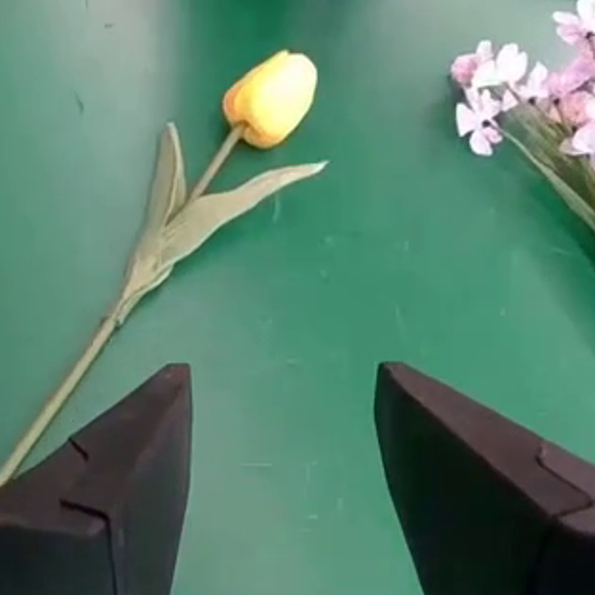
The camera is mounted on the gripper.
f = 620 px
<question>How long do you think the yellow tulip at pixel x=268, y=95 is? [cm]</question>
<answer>4.8 cm</answer>
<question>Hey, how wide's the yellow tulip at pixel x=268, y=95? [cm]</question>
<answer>3.1 cm</answer>
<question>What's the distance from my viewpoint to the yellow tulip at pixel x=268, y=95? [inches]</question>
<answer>10.6 in</answer>
